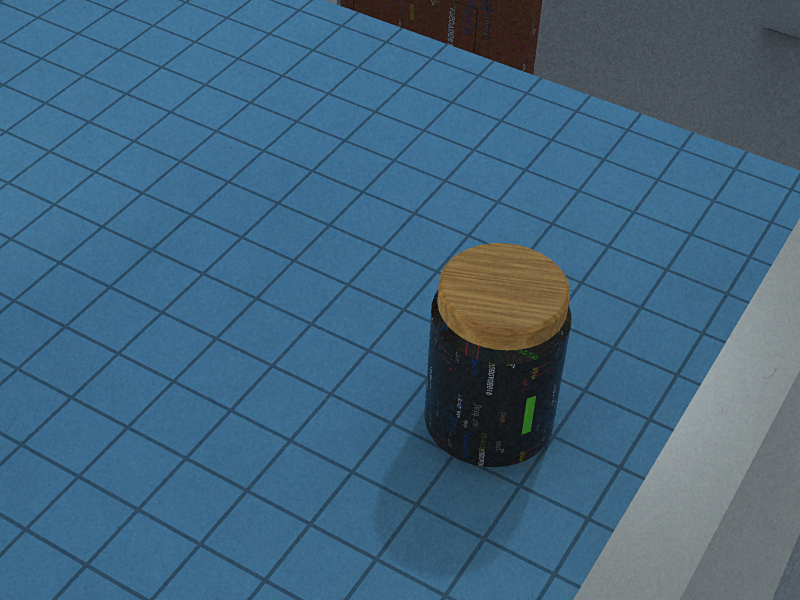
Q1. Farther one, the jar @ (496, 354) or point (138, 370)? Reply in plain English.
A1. Point (138, 370) is further.

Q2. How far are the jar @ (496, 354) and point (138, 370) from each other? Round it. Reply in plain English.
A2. Best guess: 9 inches.

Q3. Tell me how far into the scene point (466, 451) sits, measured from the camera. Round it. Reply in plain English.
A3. 27 inches, roughly.

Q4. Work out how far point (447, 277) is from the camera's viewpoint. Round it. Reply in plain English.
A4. Its depth is about 26 inches.

